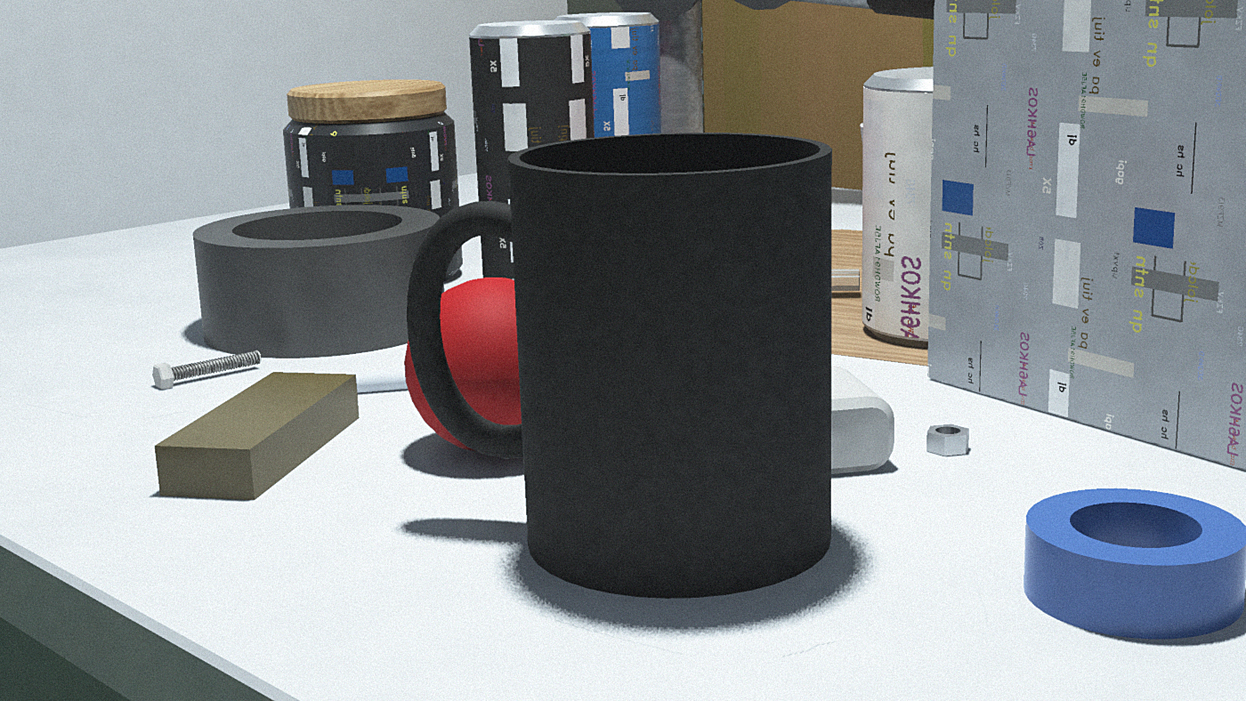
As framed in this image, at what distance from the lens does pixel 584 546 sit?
0.406 meters

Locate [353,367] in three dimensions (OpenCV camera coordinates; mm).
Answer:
(-112, 7, 637)

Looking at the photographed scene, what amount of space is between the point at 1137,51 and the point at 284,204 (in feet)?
2.328

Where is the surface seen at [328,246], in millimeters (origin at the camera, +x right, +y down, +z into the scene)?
(-124, -44, 645)

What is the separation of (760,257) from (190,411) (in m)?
0.285

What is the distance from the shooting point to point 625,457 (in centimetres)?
39.3

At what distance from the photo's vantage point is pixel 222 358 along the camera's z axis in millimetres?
630

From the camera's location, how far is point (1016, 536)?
1.424 feet

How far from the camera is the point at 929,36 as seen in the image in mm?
1214

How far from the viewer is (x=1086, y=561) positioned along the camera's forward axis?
37.1cm

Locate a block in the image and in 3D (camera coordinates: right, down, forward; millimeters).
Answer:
(256, 436), at (-118, 28, 493)

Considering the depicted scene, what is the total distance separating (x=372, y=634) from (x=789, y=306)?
134 mm

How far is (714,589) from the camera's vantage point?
15.77 inches

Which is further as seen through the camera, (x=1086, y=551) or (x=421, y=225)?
(x=421, y=225)

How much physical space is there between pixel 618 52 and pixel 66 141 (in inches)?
16.36

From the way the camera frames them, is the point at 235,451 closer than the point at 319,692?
No

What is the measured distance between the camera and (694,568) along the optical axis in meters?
0.398

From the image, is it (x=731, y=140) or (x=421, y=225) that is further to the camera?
(x=421, y=225)
